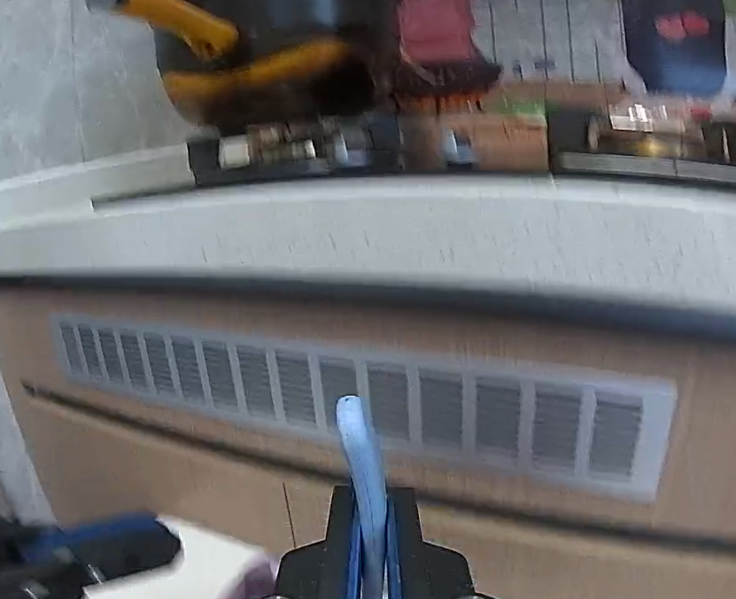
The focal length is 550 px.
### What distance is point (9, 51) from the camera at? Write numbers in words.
Sixty centimetres

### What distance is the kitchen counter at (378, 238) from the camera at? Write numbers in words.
Thirty centimetres

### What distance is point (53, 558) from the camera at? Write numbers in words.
Fifteen centimetres

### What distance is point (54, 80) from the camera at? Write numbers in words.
Sixty-nine centimetres

